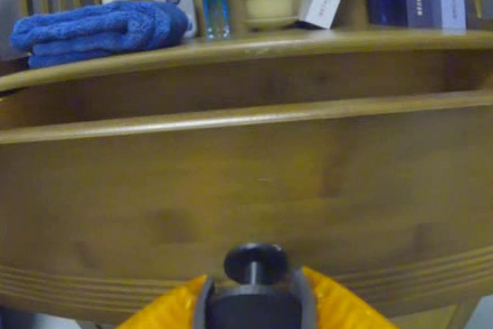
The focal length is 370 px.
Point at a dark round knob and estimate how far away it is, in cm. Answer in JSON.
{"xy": [256, 257], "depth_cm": 14.7}
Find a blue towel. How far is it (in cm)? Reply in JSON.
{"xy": [124, 26], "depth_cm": 34.1}
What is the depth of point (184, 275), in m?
0.159
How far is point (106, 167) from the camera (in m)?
0.145
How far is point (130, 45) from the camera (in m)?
0.346
